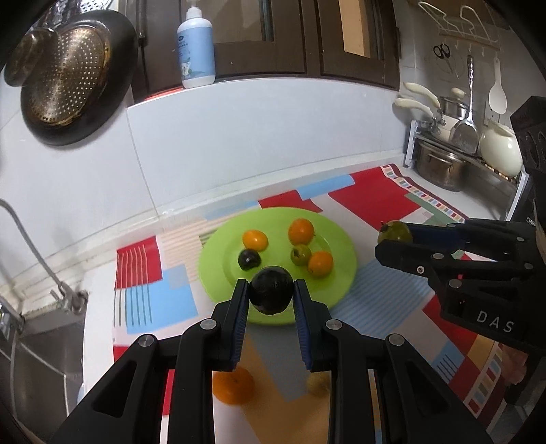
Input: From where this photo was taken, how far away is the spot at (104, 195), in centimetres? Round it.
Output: That's 27 cm.
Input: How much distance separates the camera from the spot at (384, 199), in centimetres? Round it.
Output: I'd estimate 41 cm.
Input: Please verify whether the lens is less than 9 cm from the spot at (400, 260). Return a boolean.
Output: false
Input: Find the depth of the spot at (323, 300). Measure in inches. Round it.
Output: The camera is 9 in from the spot at (323, 300).
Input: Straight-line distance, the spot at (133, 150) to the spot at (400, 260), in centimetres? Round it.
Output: About 36 cm, straight-line.
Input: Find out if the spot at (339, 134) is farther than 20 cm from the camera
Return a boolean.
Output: true
